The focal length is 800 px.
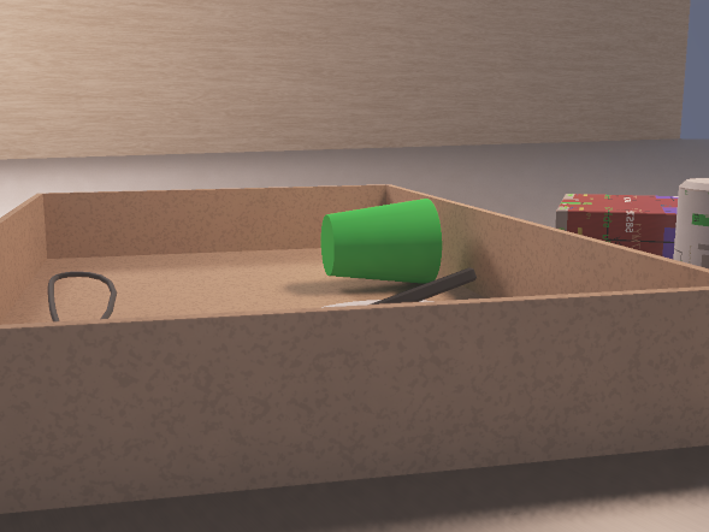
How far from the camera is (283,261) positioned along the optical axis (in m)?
0.845

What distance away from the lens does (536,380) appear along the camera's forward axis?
0.356 meters

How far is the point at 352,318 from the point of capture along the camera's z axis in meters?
0.329

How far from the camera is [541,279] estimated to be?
581 mm

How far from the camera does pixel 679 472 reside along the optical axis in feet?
1.165

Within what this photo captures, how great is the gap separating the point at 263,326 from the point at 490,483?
11.8 centimetres

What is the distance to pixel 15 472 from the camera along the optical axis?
30.6 cm

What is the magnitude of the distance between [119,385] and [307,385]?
0.248 ft

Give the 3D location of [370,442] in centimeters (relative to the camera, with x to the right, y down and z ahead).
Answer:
(0.7, 7.5, 34.1)

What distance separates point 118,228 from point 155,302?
0.249 meters

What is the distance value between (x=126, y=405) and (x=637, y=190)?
1550 mm

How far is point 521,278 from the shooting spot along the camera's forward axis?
611 millimetres

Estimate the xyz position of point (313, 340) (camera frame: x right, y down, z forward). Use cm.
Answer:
(-1.7, 3.0, 32.7)

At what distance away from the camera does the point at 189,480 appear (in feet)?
1.063

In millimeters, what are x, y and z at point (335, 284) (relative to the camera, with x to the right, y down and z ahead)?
(-18, 17, 729)

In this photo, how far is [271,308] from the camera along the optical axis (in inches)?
25.02
